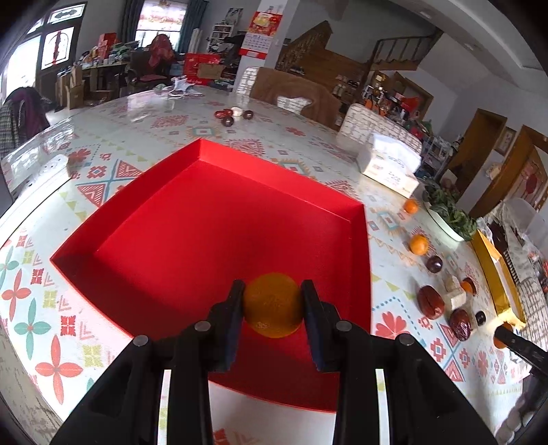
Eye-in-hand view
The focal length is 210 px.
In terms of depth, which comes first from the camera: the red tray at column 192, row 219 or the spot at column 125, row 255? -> The spot at column 125, row 255
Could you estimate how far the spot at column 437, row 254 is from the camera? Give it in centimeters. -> 30.8 cm
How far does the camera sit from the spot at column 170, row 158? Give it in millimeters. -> 207 mm
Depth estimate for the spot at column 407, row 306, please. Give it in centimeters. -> 20.1 cm
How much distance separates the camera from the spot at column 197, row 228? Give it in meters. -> 0.190 m
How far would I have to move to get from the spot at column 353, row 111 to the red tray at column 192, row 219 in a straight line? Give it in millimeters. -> 878 mm
